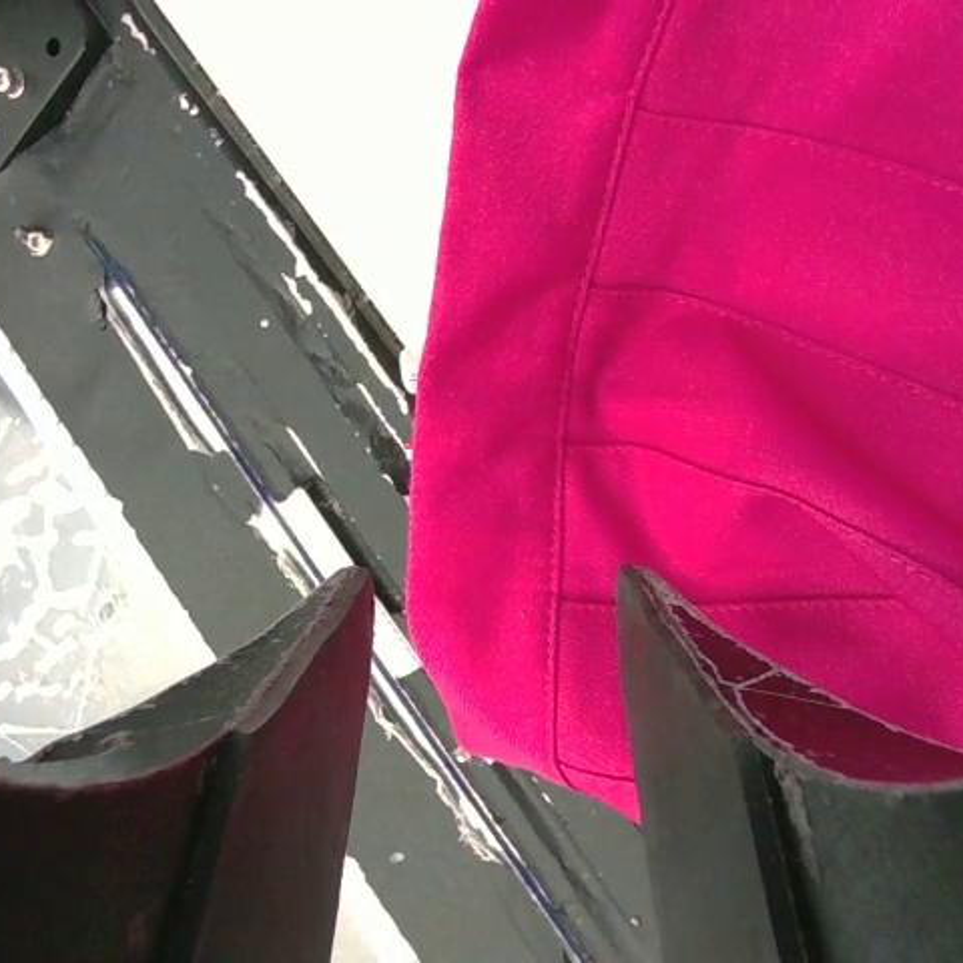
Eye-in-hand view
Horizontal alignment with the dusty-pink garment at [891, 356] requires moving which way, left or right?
Right.

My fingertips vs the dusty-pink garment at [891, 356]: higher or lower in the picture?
Lower.

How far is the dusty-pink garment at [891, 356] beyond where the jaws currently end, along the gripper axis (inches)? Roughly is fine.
2 in.

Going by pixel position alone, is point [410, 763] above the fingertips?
No.

